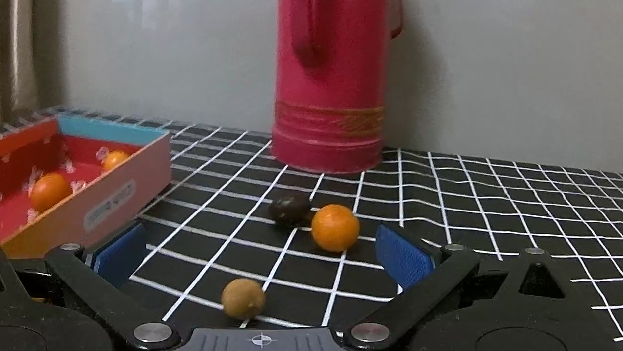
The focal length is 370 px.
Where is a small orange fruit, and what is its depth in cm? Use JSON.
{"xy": [335, 224], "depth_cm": 26.8}
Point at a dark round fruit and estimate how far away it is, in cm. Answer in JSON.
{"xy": [291, 208], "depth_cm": 30.8}
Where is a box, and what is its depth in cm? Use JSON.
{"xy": [70, 145], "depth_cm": 41.3}
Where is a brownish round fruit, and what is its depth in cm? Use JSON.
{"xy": [244, 296], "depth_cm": 20.0}
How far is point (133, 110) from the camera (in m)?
0.689
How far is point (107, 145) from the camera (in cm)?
39.9
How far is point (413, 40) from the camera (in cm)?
49.6
